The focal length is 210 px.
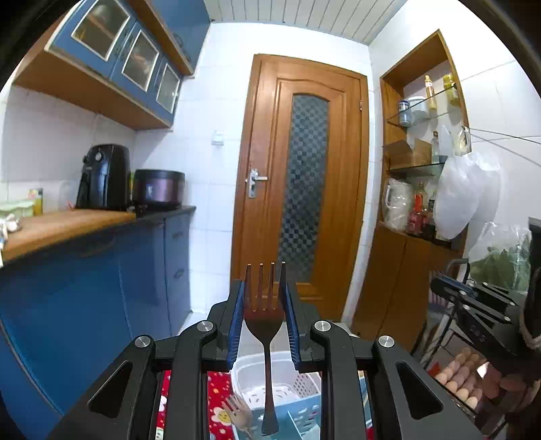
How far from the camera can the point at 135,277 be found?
64.9 cm

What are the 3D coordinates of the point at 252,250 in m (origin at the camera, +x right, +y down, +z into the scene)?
(-0.114, 0.195, 1.339)

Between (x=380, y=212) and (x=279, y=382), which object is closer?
(x=279, y=382)

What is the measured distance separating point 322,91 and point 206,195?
108.7 centimetres

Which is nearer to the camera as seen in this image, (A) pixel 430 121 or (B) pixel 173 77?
(A) pixel 430 121

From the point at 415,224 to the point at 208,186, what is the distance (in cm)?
124.2

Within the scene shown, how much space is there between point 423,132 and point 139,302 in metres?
1.768

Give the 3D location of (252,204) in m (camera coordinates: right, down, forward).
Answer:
(-0.112, -0.096, 1.305)

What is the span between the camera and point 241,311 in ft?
0.331

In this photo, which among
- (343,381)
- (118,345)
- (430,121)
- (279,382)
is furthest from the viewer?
(430,121)

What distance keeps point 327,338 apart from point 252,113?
4.559 ft

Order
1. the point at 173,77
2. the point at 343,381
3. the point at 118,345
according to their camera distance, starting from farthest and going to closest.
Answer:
the point at 173,77, the point at 118,345, the point at 343,381

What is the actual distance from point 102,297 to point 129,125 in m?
1.154

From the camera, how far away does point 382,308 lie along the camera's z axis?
0.997m

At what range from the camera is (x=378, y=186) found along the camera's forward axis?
1.273 meters

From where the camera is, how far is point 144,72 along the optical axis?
2.333 ft

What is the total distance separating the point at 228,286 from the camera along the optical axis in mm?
1390

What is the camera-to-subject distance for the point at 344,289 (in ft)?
4.652

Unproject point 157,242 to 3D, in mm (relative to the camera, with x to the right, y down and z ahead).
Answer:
(-509, 95, 843)

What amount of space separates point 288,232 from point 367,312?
752 mm

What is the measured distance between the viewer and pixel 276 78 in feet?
3.974

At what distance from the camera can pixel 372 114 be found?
50.70 inches
